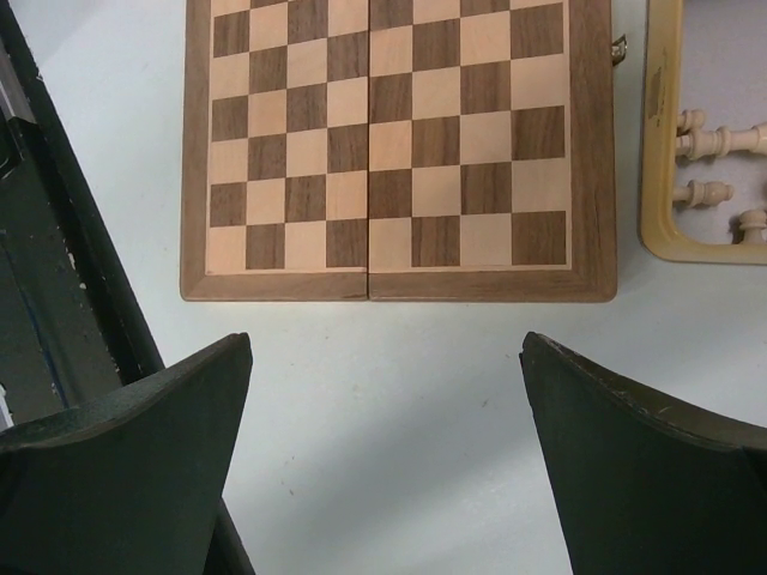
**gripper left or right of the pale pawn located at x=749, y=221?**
left

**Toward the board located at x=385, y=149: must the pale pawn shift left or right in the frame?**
left

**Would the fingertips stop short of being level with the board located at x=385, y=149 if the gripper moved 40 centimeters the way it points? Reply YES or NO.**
NO.

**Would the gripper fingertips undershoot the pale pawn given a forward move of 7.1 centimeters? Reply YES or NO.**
YES.

